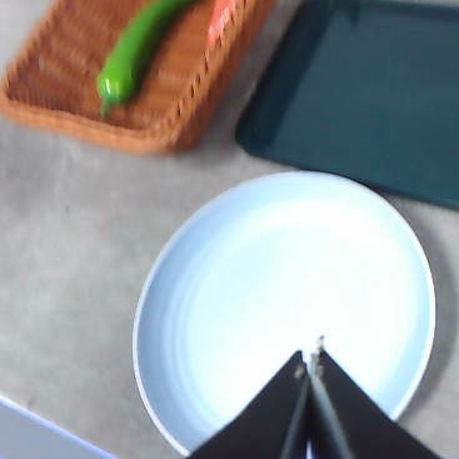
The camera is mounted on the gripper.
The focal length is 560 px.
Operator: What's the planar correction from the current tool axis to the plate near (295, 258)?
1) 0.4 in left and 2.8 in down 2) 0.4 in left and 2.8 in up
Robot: 1)
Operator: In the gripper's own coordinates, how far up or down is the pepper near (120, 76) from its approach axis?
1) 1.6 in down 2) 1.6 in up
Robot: 2)
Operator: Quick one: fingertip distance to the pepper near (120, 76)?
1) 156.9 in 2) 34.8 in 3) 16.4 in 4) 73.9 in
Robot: 3)
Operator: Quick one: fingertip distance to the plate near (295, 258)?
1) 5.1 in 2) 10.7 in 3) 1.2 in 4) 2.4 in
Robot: 2)
